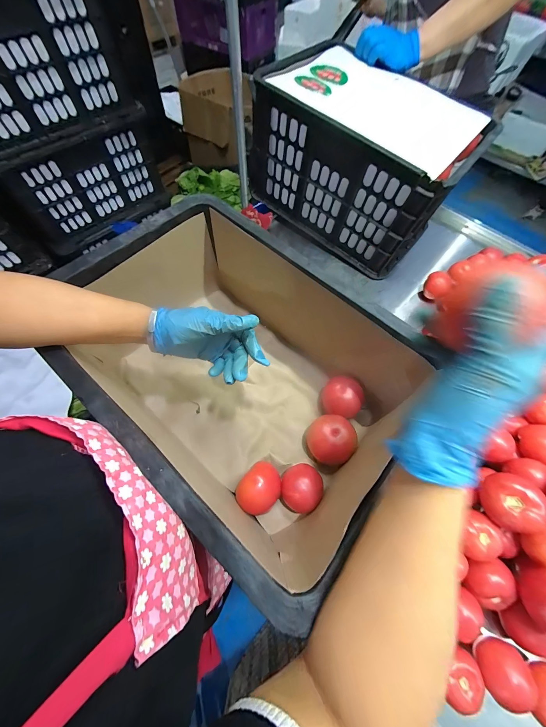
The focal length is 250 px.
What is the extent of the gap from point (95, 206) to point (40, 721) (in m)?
1.16

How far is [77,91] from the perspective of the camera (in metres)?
0.69

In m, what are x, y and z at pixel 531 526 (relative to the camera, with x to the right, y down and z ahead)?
(0.387, 0.245, 0.375)

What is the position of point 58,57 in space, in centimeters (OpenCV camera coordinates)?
(-54.2, -77.5, 63.4)

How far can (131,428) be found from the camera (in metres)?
0.26

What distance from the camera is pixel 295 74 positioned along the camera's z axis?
606mm

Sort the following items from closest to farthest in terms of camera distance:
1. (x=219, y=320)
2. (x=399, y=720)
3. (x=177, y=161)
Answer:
1. (x=399, y=720)
2. (x=219, y=320)
3. (x=177, y=161)

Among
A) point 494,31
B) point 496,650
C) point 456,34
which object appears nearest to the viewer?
point 496,650

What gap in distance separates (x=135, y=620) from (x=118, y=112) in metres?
1.17

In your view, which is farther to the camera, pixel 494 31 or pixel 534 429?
pixel 494 31

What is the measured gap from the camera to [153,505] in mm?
214

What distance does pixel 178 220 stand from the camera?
402 mm

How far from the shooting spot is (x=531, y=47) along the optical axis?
5.120ft

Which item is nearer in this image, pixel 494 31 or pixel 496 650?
pixel 496 650

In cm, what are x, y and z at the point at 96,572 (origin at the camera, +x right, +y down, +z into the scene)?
(-12.2, 14.5, 17.3)

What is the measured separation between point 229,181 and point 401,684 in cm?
155.3

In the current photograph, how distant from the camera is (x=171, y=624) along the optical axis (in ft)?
0.61

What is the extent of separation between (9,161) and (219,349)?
0.88m

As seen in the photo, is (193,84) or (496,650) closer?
(496,650)

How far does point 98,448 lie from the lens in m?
0.21

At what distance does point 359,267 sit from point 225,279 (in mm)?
403

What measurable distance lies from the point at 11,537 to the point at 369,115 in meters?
1.09

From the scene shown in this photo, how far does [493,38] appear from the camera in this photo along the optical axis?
64.5 cm
